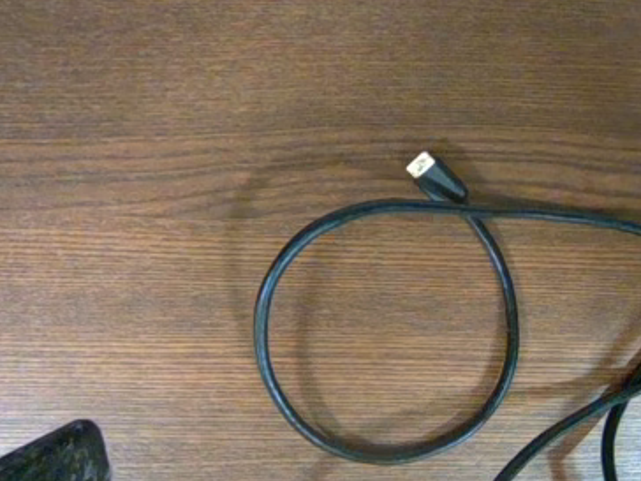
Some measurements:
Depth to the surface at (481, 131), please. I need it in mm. ~262 mm
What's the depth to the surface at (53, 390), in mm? ~265 mm
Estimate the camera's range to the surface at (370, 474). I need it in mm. ~257 mm
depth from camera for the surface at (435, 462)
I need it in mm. ~256 mm
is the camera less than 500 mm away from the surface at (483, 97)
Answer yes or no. yes
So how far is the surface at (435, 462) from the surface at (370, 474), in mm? ~30 mm
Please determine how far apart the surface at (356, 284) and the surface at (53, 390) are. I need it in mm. ~141 mm
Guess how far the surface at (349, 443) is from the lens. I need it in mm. ~258 mm
